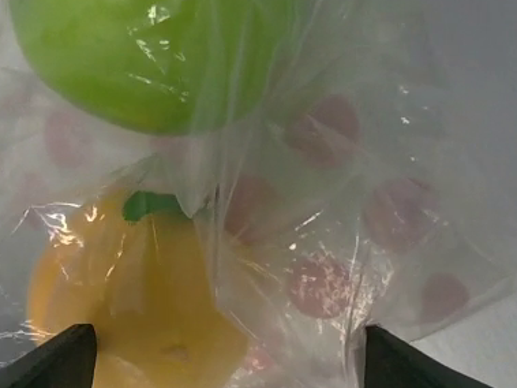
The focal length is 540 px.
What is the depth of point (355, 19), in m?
0.16
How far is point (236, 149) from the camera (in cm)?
16.8
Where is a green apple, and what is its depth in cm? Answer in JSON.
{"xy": [163, 34], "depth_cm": 15.3}
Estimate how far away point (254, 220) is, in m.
0.17
